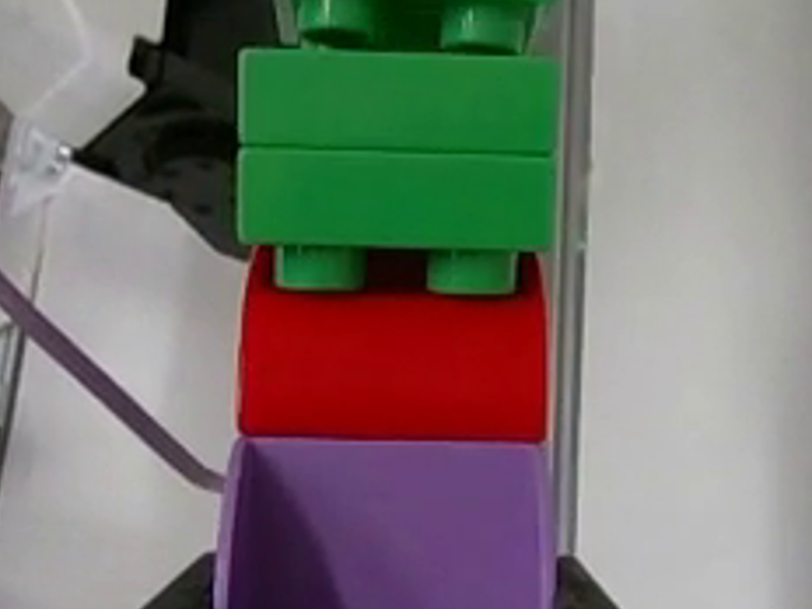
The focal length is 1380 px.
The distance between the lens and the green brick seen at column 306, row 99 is 13.5 centimeters.
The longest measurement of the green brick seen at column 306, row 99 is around 3.1 centimeters.
